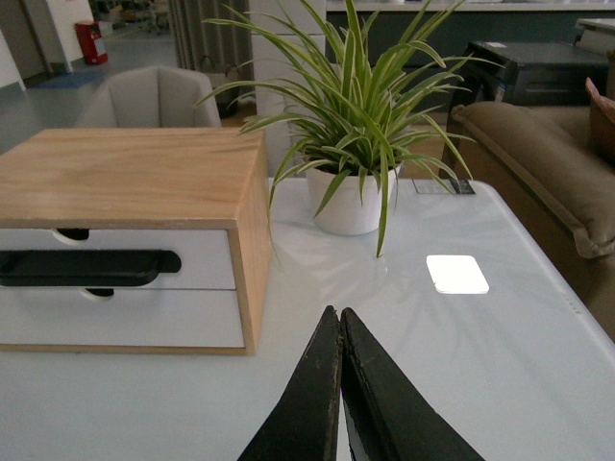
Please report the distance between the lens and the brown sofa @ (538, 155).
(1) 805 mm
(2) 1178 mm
2
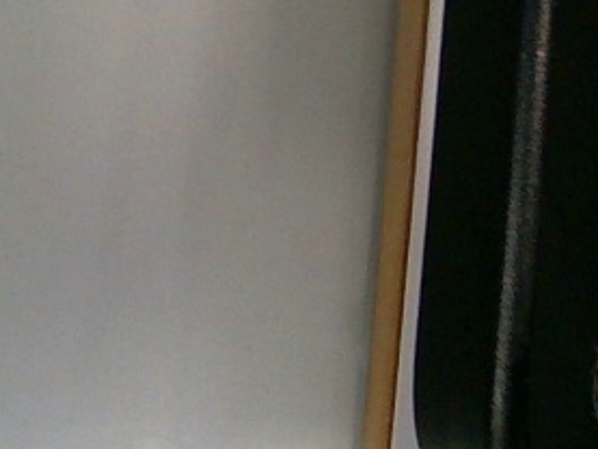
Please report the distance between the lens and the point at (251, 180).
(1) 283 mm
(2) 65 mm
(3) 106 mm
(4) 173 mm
1
